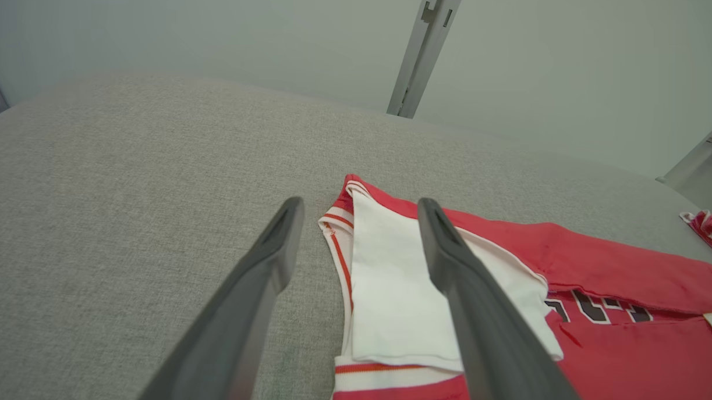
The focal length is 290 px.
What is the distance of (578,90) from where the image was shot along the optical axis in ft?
2.359

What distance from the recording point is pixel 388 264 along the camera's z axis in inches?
7.78

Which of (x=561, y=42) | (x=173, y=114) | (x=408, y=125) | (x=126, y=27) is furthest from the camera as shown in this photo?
(x=561, y=42)

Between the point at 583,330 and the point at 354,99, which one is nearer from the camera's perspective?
the point at 583,330

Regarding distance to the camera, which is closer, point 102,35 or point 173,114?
point 173,114

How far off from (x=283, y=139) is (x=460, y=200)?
0.646ft

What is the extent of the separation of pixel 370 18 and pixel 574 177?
0.488 m

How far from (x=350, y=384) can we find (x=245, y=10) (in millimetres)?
675

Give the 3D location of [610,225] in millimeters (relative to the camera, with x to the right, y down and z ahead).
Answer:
(301, 30, 330)

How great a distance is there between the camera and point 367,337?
0.158 metres

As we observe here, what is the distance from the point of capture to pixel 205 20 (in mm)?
563

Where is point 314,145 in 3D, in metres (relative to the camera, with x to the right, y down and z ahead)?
(-0.045, -0.060, 0.309)

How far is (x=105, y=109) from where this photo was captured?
0.282 metres

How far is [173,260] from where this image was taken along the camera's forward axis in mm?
184

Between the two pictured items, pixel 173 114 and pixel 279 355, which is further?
pixel 173 114

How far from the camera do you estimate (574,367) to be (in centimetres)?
18.3

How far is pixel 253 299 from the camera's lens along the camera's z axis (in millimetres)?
68

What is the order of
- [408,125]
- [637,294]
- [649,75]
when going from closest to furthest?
[637,294], [408,125], [649,75]

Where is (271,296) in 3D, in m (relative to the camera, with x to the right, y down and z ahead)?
(-0.022, 0.026, 0.076)

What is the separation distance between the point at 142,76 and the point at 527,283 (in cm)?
47.8

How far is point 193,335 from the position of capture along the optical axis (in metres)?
0.059

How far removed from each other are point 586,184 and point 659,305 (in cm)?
21.0

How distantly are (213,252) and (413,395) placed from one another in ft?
0.493
